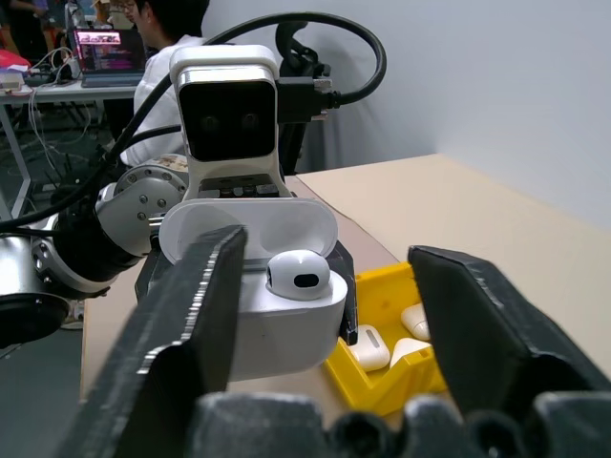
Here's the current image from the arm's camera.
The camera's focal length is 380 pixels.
(1) How far from the camera would you say the point at (379,359) is? A rough figure will do.
Solution: About 34 centimetres.
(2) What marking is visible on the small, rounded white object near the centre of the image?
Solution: A dark oval spot
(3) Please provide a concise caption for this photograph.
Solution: A robotic arm holds an open white earbud case near a yellow container on a table.
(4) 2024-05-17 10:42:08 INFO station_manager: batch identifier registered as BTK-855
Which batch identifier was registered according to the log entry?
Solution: BTK-855
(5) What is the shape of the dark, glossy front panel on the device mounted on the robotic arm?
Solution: The panel is roughly rectangular with rounded corners.
